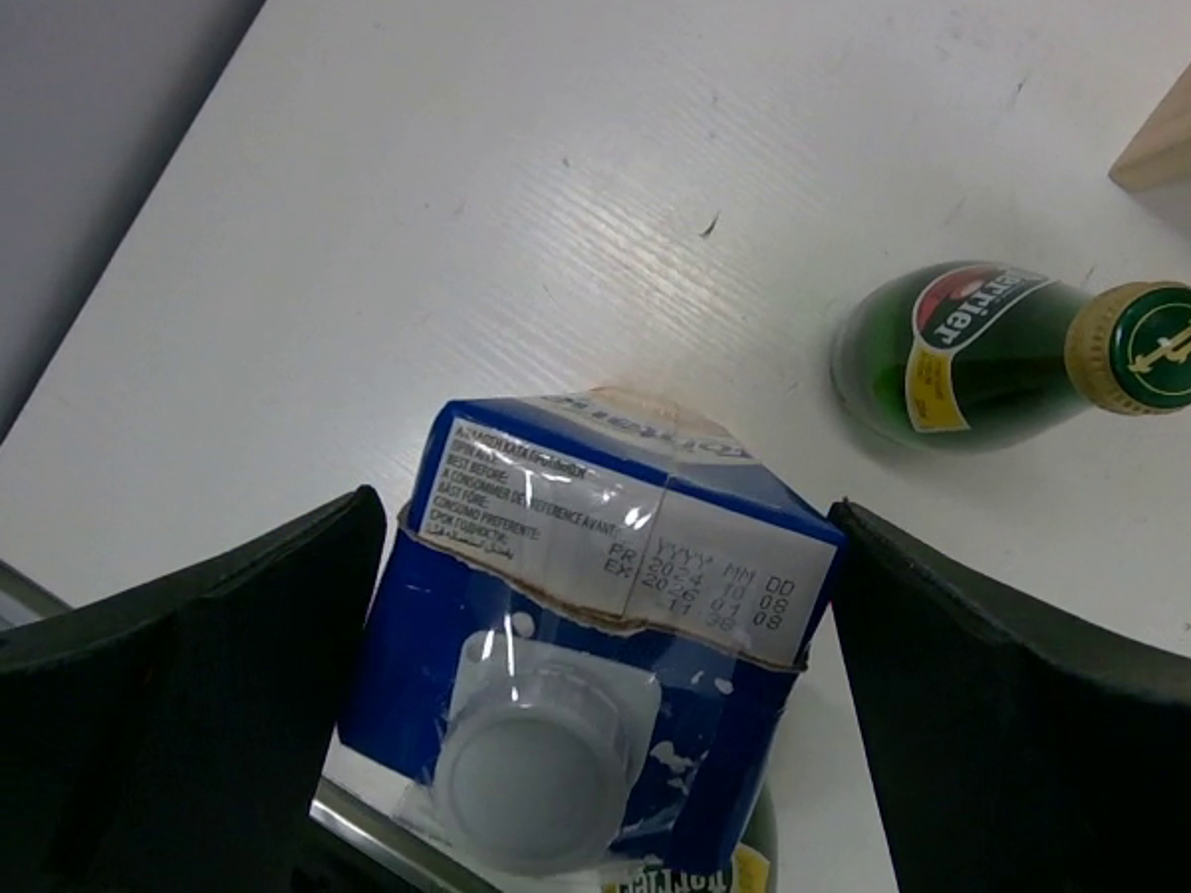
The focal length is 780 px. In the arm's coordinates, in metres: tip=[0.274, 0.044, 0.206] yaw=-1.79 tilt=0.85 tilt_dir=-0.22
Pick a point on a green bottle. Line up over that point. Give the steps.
Green bottle: at (967, 356)
Spot straight below the gripper: (601, 514)
Offset right in the image ~ 0.097 m
Offset up in the image ~ 0.034 m
Image right, in the arm's axes = (cos(yaw), sin(yaw)) = (cos(-1.79), sin(-1.79)) = (-0.217, -0.976)
Image up, in the arm's axes = (-sin(yaw), cos(yaw)) = (0.976, -0.217)
Move = offset right * image right + offset up * image up = 0.097 * (-0.217, -0.976) + 0.034 * (0.976, -0.217) = (0.012, -0.102) m
New position = tip + move = (0.274, 0.044) + (0.012, -0.102) = (0.286, -0.058) m
Distance to move = sqrt(0.012**2 + (-0.102)**2) = 0.103 m
Lined up to begin with (within 0.02 m)? 0.103 >= 0.02, so no
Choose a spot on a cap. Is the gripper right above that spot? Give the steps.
Cap: at (1148, 346)
Spot straight below the gripper: (601, 514)
Offset right in the image ~ 0.109 m
Offset up in the image ~ 0.034 m
Image right, in the arm's axes = (cos(yaw), sin(yaw)) = (cos(-1.79), sin(-1.79)) = (-0.217, -0.976)
Image up, in the arm's axes = (-sin(yaw), cos(yaw)) = (0.976, -0.217)
Move = offset right * image right + offset up * image up = 0.109 * (-0.217, -0.976) + 0.034 * (0.976, -0.217) = (0.010, -0.114) m
New position = tip + move = (0.274, 0.044) + (0.010, -0.114) = (0.284, -0.070) m
Distance to move = sqrt(0.010**2 + (-0.114)**2) = 0.114 m
Lined up (within 0.02 m)? 0.114 >= 0.02, so no
